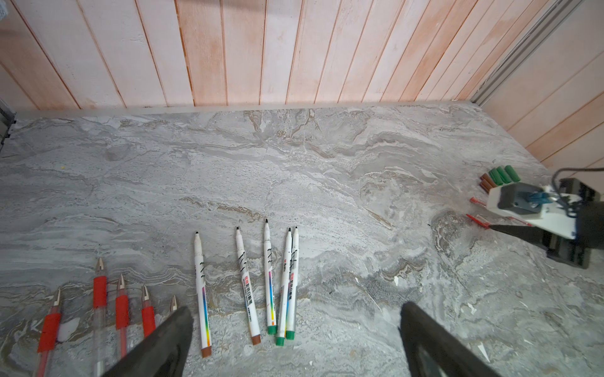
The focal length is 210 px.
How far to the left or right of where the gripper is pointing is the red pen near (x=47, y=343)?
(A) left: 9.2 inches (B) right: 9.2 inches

(A)

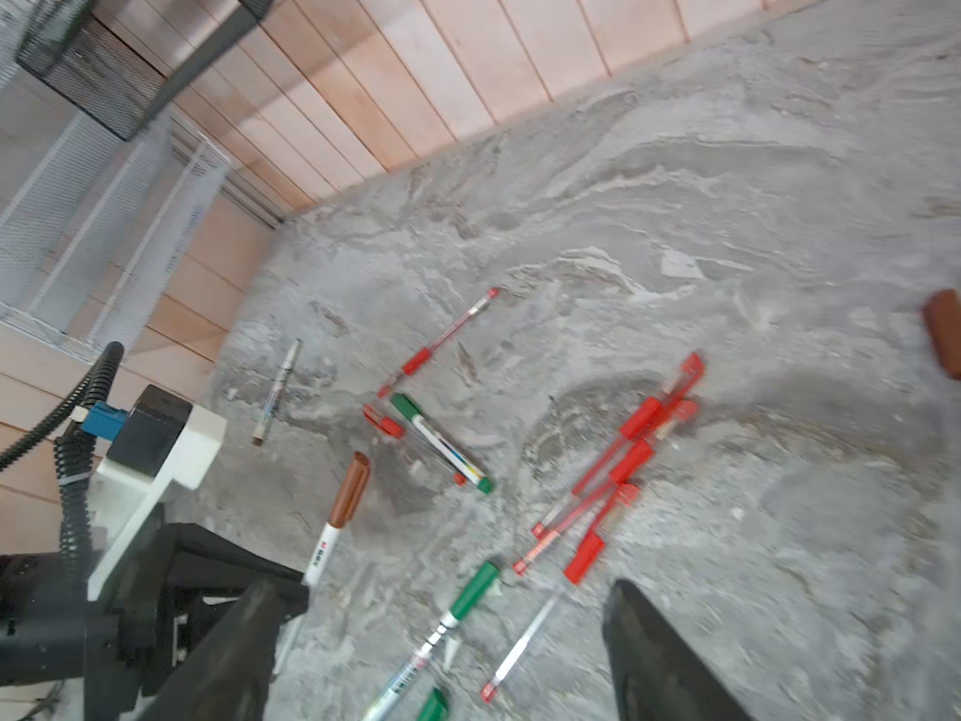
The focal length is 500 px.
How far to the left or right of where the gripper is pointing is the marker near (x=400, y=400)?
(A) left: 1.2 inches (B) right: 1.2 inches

(A)

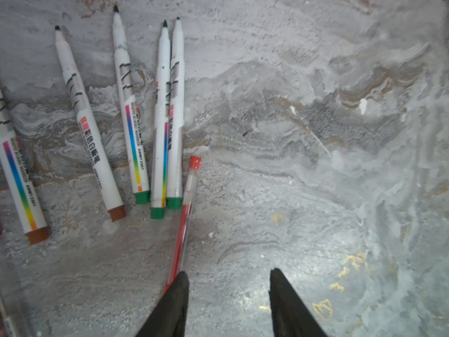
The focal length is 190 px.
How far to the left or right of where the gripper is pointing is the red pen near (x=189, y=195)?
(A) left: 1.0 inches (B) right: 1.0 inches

(A)

